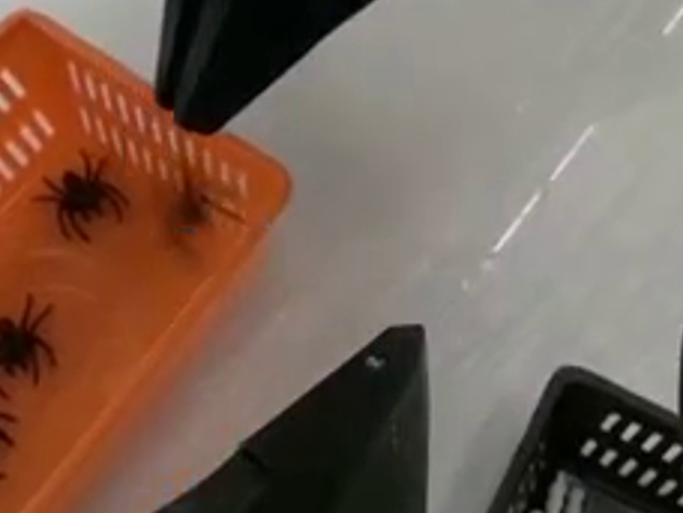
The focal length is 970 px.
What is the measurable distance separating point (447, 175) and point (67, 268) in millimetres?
137

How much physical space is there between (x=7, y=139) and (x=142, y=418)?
0.106m

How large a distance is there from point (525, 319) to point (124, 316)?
0.137 m

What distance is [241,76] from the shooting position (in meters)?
0.257

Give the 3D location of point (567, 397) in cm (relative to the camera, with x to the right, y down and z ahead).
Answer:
(6.6, 4.1, 28.0)

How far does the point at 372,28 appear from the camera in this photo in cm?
38.2

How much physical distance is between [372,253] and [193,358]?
0.071m

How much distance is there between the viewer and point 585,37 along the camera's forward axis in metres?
0.375

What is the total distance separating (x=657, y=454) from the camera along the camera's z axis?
0.933 feet

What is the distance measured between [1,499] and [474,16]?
0.788ft

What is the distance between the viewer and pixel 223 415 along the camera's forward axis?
33.3 cm

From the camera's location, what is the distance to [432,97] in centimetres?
37.0

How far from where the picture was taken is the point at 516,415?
327 mm

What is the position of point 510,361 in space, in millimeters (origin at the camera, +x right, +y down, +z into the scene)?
(59, 36, 333)

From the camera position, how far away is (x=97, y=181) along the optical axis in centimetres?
35.6

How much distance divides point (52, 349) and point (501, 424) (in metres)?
0.152

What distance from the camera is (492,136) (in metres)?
0.363

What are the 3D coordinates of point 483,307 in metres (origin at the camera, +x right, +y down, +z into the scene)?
(0.051, 0.018, 0.340)
